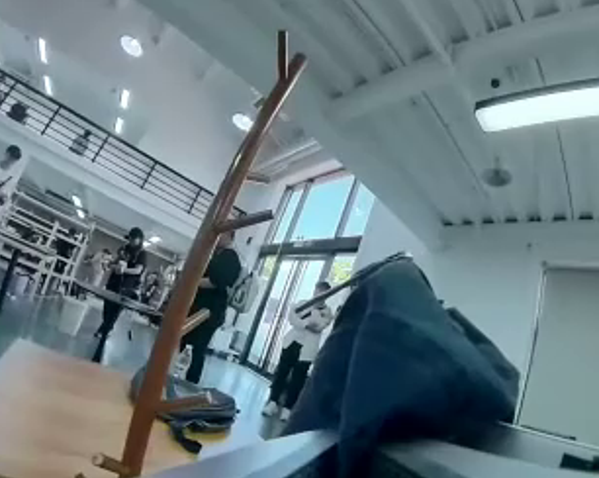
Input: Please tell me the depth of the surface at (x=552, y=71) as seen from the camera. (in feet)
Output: 4.0
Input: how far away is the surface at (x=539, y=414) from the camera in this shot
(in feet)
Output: 6.1
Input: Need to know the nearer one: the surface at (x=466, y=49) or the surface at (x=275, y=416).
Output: surface at (x=466, y=49)
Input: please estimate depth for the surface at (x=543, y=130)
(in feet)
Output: 5.2
